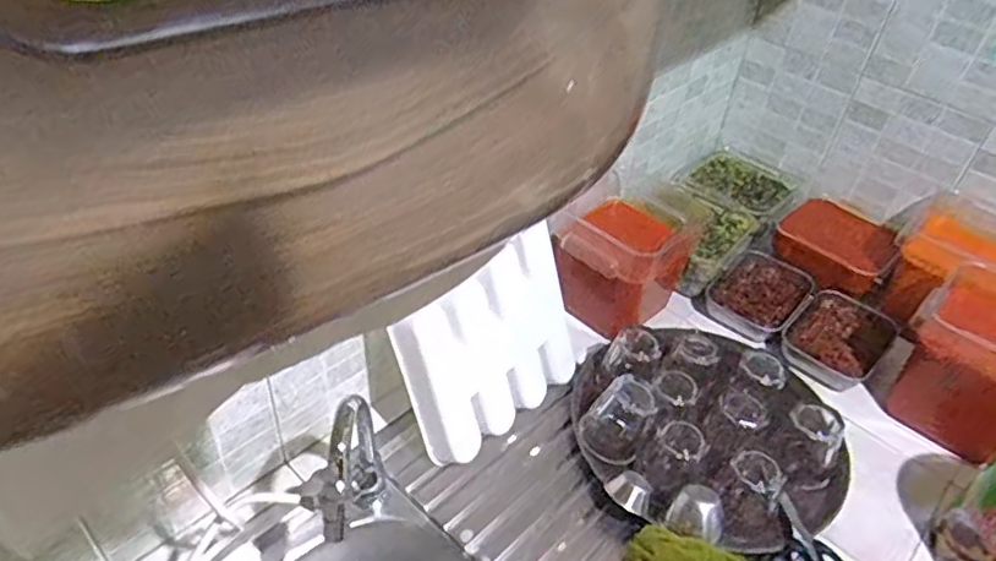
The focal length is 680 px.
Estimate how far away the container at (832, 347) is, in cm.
102.2
